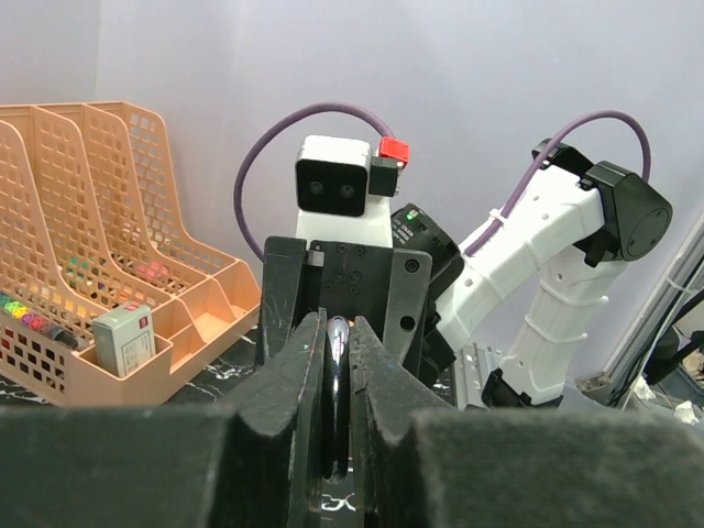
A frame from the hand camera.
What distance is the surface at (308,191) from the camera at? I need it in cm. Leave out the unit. 27.9
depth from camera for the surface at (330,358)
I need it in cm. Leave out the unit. 11.8
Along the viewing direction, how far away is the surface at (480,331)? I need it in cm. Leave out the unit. 90.6
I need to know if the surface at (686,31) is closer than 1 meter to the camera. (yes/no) yes
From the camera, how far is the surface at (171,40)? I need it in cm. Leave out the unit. 76.8
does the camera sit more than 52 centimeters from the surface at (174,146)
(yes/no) yes
